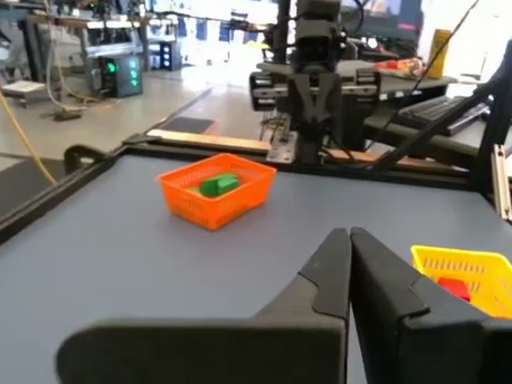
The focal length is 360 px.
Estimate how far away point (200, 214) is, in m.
0.505
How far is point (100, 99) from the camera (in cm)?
409.6
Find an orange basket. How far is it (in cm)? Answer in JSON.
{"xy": [208, 211], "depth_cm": 49.3}
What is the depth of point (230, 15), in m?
4.290
